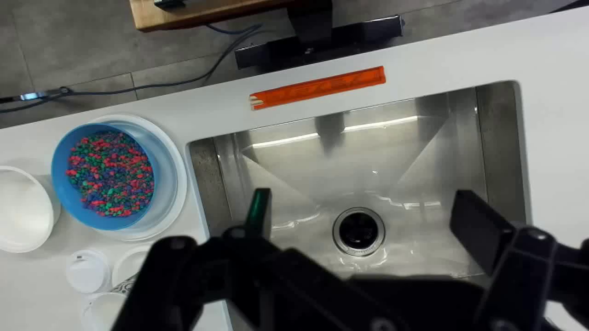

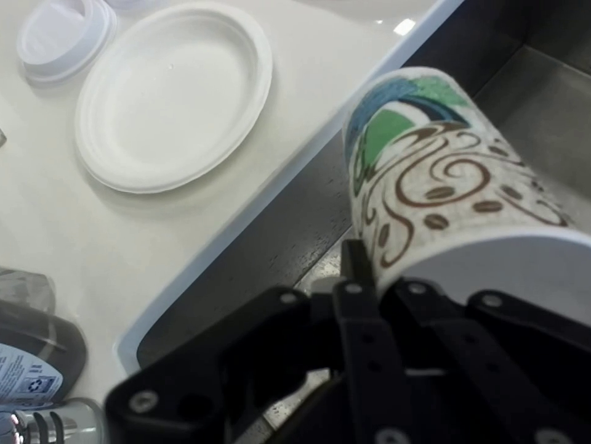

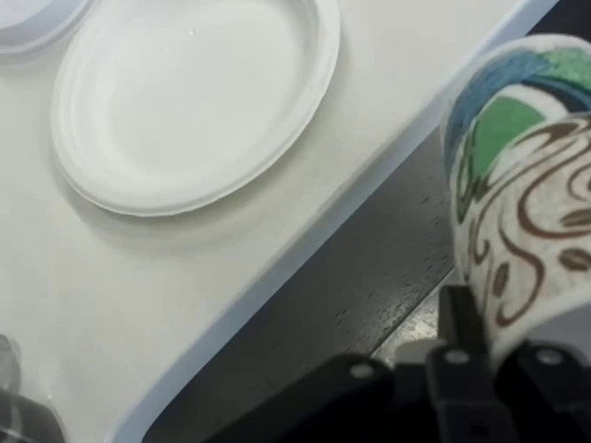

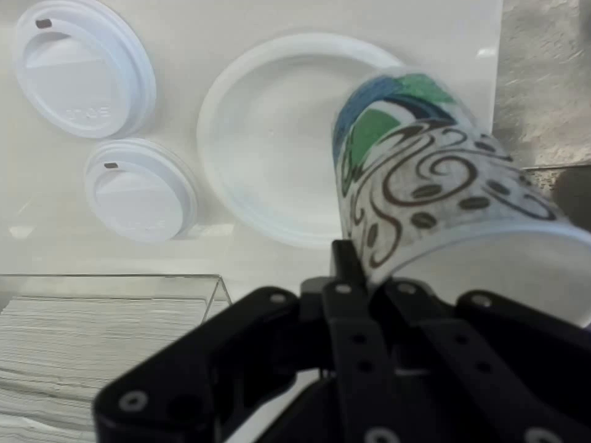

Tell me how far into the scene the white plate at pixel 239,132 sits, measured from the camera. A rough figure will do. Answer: 0.28 m
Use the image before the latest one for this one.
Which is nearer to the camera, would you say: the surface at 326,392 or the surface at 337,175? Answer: the surface at 326,392
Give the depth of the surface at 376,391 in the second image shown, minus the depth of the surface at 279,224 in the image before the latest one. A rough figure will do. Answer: -0.20 m
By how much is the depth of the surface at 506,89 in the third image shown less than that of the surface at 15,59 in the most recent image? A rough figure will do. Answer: 0.08 m
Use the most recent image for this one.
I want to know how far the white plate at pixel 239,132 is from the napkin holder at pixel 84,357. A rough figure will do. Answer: 0.23 m
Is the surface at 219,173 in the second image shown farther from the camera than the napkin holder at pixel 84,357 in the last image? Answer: no
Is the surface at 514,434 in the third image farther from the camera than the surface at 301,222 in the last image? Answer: no
